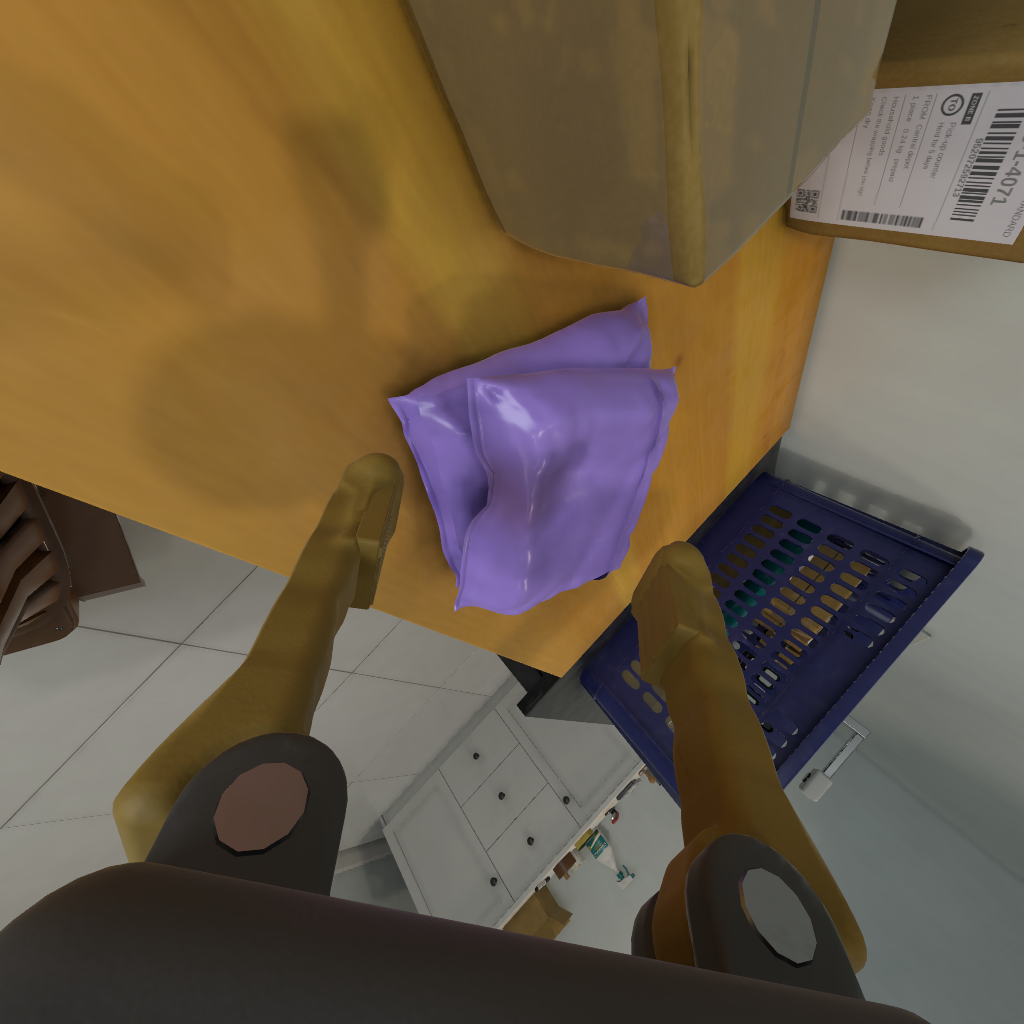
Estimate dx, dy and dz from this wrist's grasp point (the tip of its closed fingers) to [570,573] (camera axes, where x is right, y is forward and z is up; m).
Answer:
(0.033, 0.132, -0.031)

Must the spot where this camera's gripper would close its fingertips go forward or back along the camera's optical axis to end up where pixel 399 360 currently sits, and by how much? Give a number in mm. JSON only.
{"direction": "forward", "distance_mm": 61}

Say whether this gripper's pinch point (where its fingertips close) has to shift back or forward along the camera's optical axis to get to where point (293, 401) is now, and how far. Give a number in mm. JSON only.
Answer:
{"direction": "forward", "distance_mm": 42}

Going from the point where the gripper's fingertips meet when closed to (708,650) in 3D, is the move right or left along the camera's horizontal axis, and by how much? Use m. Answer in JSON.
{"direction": "right", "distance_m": 0.042}

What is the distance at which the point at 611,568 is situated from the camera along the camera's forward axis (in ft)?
0.97

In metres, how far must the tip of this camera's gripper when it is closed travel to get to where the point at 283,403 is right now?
0.12

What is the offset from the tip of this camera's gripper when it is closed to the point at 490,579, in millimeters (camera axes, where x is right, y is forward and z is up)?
(-17, 104, -30)

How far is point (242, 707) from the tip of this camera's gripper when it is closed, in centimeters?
9.0

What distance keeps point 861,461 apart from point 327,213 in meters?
0.72

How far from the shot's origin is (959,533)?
1.865 ft

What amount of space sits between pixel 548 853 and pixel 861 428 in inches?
90.12

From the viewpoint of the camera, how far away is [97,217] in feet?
0.39

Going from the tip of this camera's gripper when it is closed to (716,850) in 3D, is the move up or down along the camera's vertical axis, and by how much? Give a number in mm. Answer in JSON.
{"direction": "down", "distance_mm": 38}

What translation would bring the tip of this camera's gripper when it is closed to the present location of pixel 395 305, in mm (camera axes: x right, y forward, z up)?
(-55, 46, 98)

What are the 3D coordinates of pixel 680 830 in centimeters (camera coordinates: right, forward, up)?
(88.0, 218.8, -166.2)

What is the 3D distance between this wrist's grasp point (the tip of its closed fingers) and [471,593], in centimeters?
13.1

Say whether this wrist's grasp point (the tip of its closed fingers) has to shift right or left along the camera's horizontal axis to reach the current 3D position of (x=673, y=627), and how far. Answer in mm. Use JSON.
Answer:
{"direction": "right", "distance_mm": 35}

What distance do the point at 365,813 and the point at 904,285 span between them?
113.70 inches

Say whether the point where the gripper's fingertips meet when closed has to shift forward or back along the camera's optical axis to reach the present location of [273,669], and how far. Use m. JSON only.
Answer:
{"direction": "back", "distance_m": 0.072}

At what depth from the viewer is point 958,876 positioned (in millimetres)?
1767
